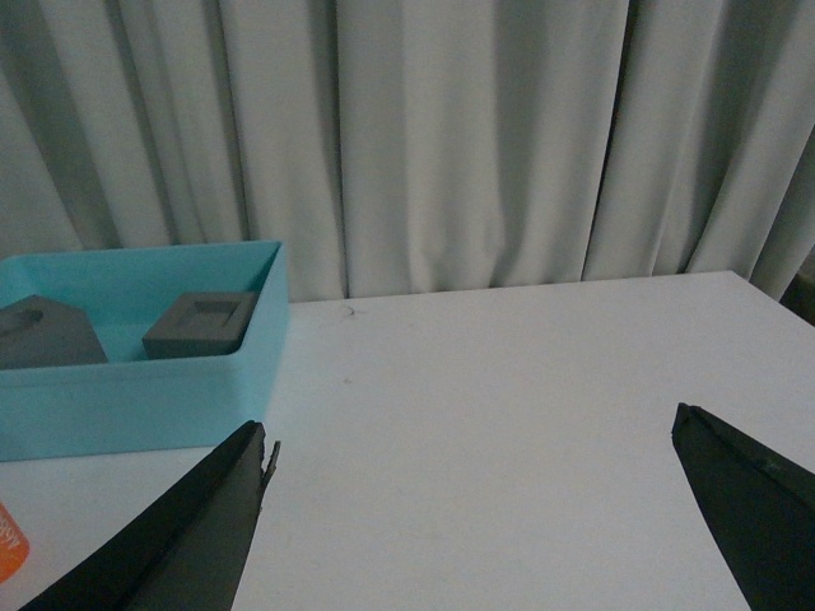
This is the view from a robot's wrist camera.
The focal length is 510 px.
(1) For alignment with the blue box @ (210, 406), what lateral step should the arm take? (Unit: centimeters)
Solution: Left by 18 cm
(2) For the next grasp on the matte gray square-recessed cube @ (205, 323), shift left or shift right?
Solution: Left
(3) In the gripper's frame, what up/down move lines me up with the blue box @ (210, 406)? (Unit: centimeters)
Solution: Down by 22 cm
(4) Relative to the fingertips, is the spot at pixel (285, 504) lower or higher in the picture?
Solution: Lower
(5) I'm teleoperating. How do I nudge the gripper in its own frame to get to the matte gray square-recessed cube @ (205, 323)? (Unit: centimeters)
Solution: Left by 21 cm; down by 19 cm; forward by 34 cm
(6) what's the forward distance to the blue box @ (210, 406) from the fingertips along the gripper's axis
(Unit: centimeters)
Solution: About 26 cm
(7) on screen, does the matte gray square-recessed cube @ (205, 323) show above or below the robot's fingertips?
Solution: Above
